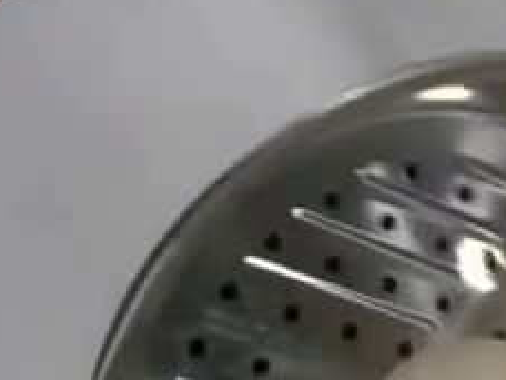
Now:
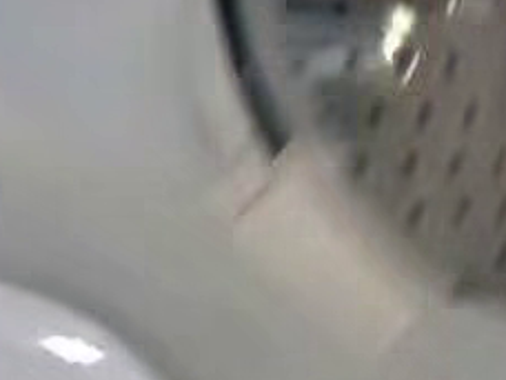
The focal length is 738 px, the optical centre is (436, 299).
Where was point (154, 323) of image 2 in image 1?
out of view
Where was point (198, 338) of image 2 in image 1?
out of view
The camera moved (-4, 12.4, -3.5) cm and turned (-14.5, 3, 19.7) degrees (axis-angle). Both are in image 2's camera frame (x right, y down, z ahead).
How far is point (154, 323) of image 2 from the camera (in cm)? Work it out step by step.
Same point in image 1: out of view, so can't triangulate
Depth by eye ≈ 43.2 cm
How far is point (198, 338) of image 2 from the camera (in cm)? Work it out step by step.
Same point in image 1: out of view, so can't triangulate
Depth by eye ≈ 44.4 cm
